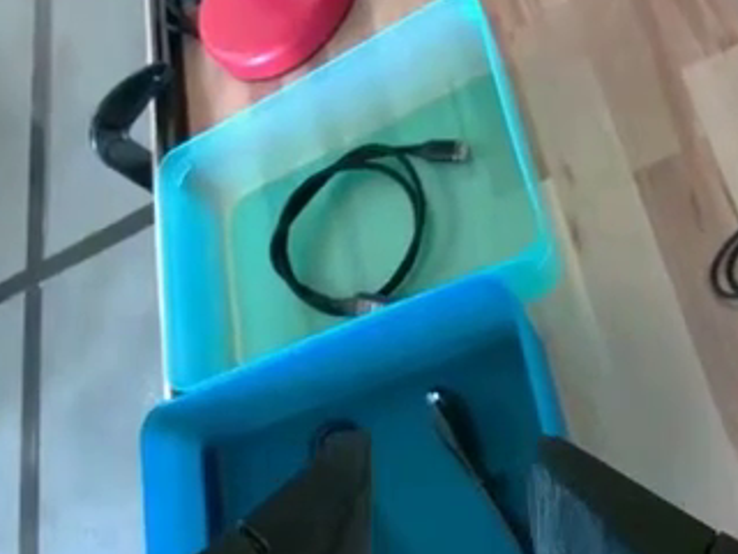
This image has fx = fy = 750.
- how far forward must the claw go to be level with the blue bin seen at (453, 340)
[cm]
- 31.3cm
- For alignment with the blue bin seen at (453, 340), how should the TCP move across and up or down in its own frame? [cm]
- right: 2.2cm / down: 8.7cm
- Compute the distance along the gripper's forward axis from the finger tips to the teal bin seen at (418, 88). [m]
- 0.446m
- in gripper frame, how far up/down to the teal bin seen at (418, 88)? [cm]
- up: 5.0cm
